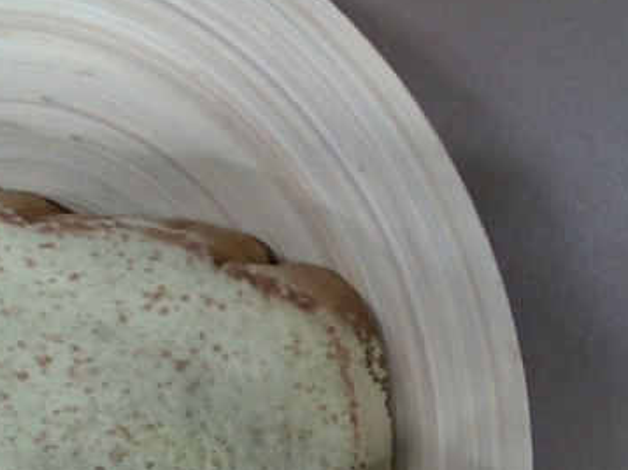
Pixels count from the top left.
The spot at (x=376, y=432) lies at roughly 15.3 centimeters from the camera.
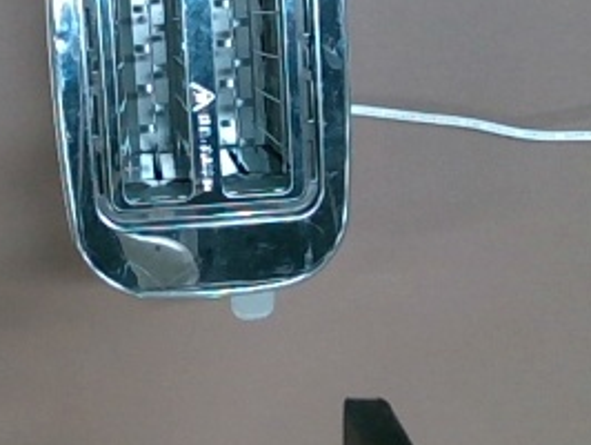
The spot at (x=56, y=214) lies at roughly 61.7 centimeters from the camera.
